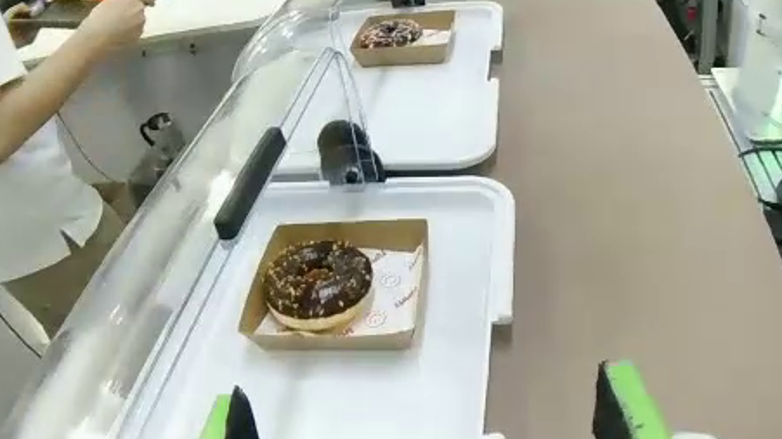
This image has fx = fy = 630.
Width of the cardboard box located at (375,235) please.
Around 14.7cm
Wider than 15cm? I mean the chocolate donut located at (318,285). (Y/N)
N
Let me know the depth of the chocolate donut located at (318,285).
Around 50.7cm
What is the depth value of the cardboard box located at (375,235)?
Around 56.8cm
